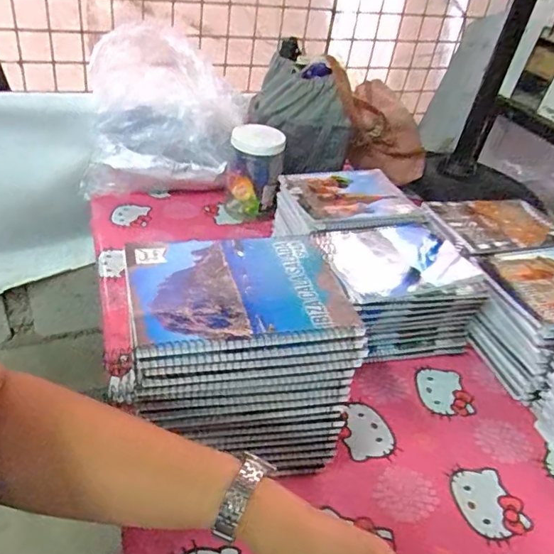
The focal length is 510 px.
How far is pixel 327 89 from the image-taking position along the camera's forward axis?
3.159 ft

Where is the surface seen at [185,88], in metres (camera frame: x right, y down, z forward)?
(-0.168, -0.339, 0.923)

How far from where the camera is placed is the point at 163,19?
0.998 metres

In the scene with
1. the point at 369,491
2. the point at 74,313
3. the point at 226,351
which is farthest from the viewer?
the point at 74,313

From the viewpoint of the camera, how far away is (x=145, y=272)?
47.5 centimetres

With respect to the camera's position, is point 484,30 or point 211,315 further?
point 484,30

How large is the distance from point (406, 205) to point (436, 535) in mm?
506

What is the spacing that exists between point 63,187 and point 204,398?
73.5cm

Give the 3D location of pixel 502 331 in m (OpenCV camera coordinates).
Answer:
(0.297, 0.074, 0.705)

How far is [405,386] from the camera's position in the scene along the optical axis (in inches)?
27.04

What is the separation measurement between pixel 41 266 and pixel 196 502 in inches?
34.98

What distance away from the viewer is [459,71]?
4.048 ft

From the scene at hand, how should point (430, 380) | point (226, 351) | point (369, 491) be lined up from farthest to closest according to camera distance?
point (430, 380) → point (369, 491) → point (226, 351)

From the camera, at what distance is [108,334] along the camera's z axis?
2.309ft

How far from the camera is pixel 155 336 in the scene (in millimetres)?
407

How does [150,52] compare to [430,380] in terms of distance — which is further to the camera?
[150,52]

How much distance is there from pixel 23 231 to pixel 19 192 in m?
0.085

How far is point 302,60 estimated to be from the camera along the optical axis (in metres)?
0.990

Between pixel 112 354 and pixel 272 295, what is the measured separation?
12.43 inches

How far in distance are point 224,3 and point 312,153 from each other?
33.0cm

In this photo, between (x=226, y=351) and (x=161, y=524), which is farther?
(x=226, y=351)

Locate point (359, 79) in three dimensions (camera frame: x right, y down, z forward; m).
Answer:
(0.185, -0.452, 1.209)

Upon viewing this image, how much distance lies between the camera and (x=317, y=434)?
0.526 meters
